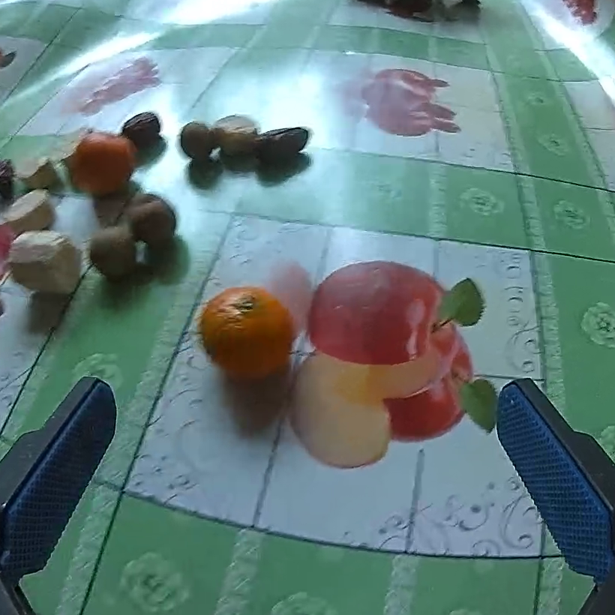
**Question:** Planning a pinch grasp on the smaller orange @ (247, 331): how wide is it?
**Answer:** 0.033 m

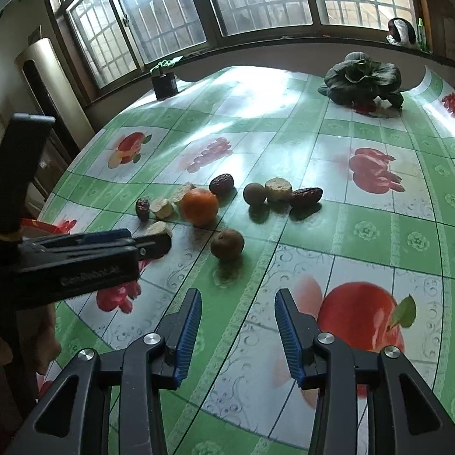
**Question:** Planning a pinch grasp on the round brown fruit @ (227, 244): how wide is it?
**Answer:** 0.024 m

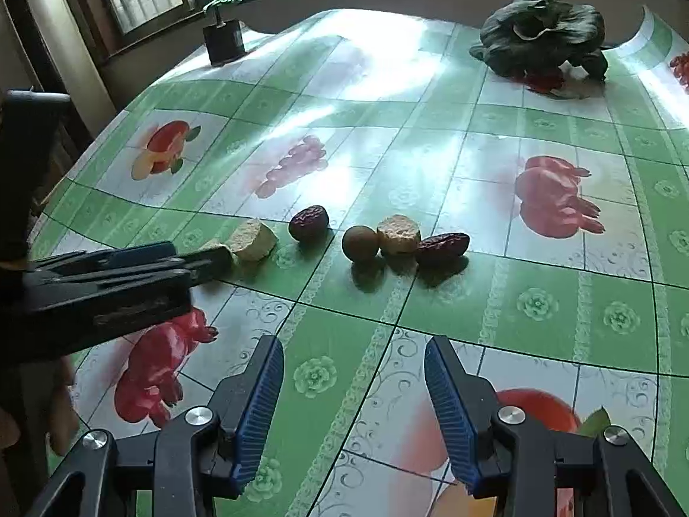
**Question:** Planning a pinch grasp on the brown round fruit @ (360, 242): how wide is it?
**Answer:** 0.021 m

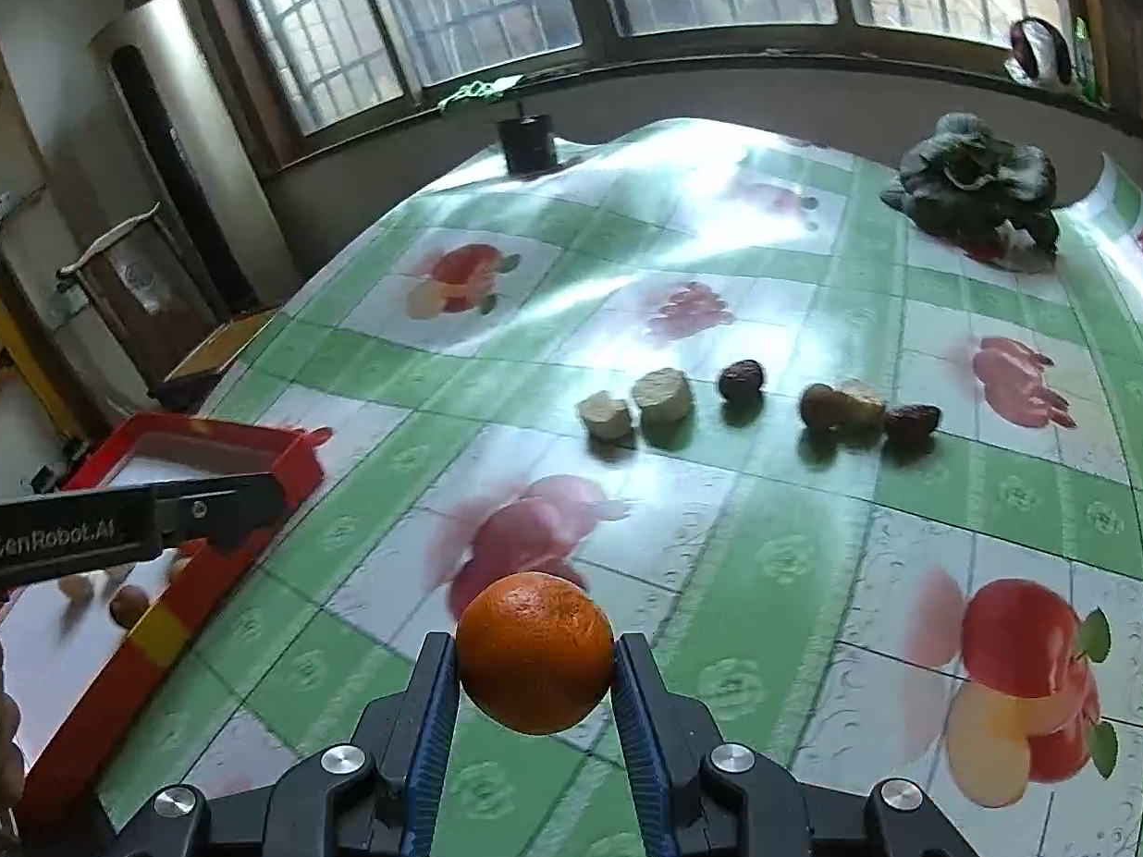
**Question:** Planning a pinch grasp on the orange: how wide is it?
**Answer:** 0.033 m

